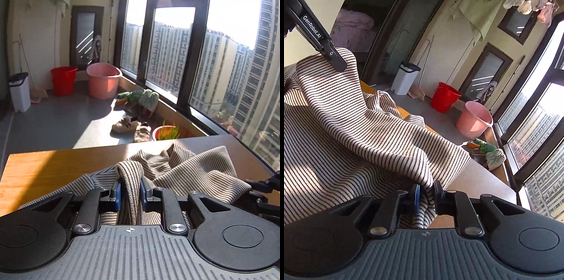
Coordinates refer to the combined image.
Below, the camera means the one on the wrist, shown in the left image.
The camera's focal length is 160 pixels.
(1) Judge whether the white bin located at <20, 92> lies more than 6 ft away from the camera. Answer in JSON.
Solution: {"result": false}
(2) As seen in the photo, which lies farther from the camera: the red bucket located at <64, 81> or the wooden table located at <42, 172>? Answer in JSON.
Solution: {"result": "red bucket"}
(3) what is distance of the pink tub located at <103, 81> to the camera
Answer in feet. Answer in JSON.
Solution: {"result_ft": 5.3}
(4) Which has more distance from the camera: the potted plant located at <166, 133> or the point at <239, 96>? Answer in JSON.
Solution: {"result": "potted plant located at <166, 133>"}
